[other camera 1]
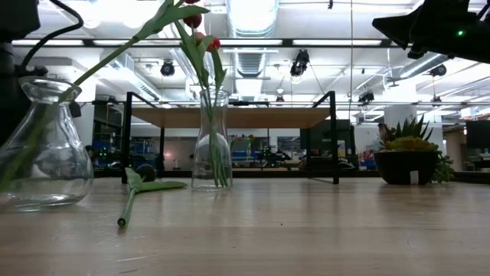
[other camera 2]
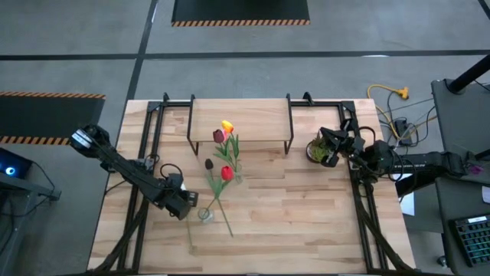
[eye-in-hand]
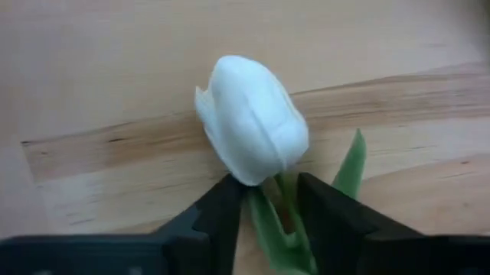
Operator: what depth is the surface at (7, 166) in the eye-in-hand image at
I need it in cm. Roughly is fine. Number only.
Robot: 10
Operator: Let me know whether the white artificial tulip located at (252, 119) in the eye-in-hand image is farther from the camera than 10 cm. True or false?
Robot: False
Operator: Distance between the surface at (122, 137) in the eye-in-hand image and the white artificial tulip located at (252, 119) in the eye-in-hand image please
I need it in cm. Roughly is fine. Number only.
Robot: 6
